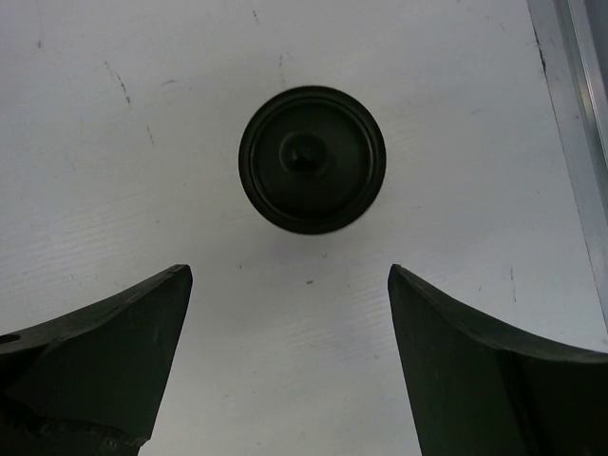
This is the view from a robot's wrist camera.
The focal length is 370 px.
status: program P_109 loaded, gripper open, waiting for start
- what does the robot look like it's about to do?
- pick something up off the table
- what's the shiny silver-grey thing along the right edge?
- a metal rail or frame edge
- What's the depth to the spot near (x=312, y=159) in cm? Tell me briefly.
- I'd estimate 11.7 centimeters.
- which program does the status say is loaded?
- P_109
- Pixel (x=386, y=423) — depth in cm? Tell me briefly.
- Its depth is about 27.8 centimeters.
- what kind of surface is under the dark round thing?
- a scuffed white tabletop
